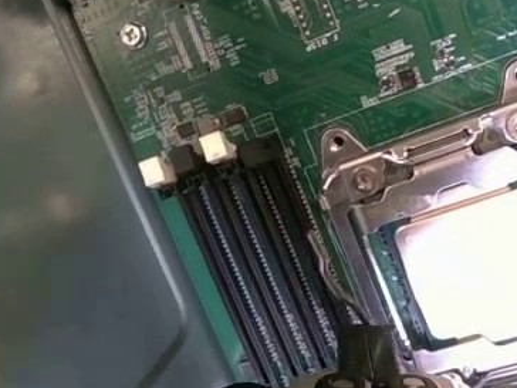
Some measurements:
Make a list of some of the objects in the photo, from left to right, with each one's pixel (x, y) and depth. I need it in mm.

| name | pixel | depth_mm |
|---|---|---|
| silver screw | [132, 36] | 172 |
| silver screw | [364, 179] | 166 |

